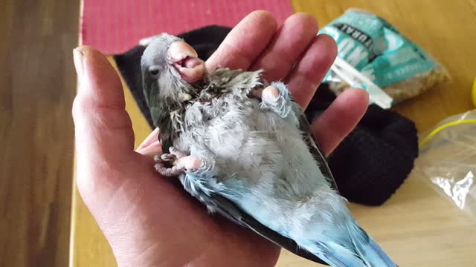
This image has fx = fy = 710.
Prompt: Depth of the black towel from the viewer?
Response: 18.4 inches

